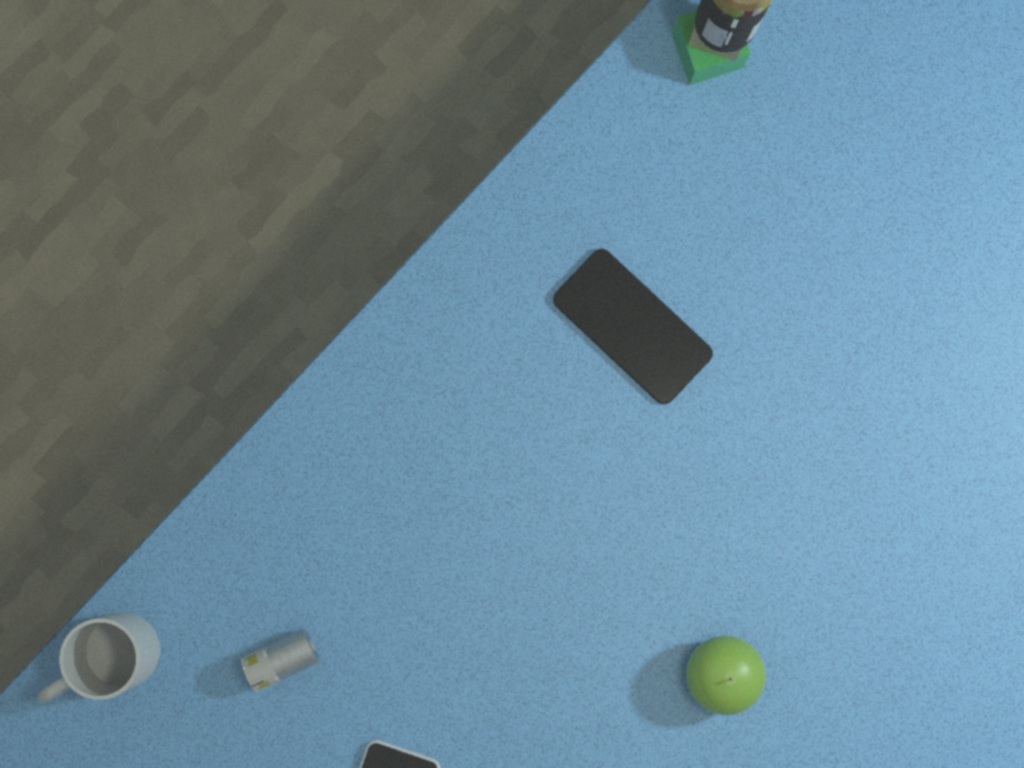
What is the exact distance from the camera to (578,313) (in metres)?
1.53

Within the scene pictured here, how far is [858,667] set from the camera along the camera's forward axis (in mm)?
1522

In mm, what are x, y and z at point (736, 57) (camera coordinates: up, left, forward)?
(284, -195, 1494)

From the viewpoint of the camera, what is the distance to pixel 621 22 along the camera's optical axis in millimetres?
2226

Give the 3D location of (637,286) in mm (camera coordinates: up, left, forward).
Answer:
(87, -112, 1537)

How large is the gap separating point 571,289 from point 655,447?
0.16 meters

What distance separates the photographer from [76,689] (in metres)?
1.44

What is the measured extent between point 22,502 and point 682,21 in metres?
1.13

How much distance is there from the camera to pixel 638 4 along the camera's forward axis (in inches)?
87.71

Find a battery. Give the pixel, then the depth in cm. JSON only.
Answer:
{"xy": [280, 660], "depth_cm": 149.0}

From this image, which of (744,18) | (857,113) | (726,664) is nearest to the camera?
(744,18)

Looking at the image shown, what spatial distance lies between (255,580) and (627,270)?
432 millimetres

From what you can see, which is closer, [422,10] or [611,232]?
[611,232]

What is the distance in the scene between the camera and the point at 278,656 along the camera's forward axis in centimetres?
149.1

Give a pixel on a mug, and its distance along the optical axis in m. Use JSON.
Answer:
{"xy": [106, 657], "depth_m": 1.519}

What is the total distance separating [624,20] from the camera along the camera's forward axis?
2.23 metres

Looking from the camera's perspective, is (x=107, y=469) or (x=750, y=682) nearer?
(x=750, y=682)

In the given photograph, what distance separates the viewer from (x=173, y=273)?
2.21m

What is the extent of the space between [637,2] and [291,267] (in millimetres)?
565
